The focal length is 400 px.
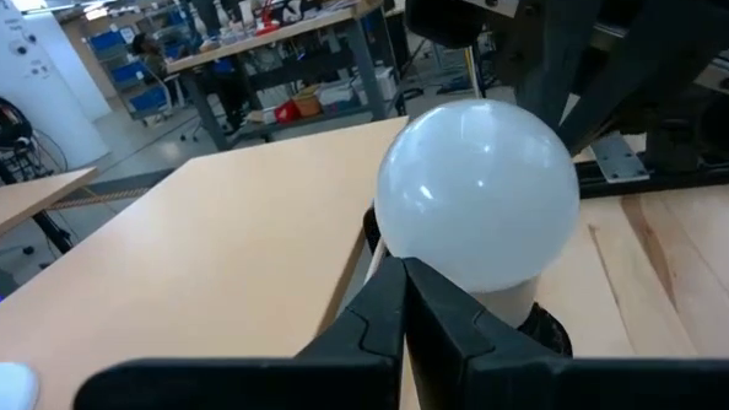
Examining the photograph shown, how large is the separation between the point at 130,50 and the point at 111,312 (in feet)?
17.609

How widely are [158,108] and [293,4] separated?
3866mm

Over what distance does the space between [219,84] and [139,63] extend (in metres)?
3.065

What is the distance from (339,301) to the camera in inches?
20.29

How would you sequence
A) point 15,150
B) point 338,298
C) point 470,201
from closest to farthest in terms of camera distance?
1. point 470,201
2. point 338,298
3. point 15,150

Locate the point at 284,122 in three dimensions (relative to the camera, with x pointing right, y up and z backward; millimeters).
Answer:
(-540, 558, -2681)

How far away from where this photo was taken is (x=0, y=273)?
1.308 m

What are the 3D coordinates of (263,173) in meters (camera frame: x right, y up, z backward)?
(-0.244, 0.076, -0.963)

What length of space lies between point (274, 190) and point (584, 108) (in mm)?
765

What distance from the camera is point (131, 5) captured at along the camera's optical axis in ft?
16.709

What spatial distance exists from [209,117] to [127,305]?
2237 mm

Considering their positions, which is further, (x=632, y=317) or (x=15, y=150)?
(x=15, y=150)

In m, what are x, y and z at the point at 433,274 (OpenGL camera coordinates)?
(0.016, -0.016, -0.093)

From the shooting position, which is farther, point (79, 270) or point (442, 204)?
point (79, 270)

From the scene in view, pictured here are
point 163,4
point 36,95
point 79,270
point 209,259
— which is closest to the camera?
point 209,259

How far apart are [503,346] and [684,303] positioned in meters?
0.415

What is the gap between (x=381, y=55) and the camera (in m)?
2.495

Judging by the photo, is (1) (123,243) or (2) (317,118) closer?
(1) (123,243)

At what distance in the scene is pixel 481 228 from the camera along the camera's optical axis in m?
0.119

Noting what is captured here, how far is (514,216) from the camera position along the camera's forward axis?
118mm

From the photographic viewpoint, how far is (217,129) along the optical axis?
2679mm

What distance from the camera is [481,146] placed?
12.1 cm

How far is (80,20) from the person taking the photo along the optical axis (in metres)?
4.877
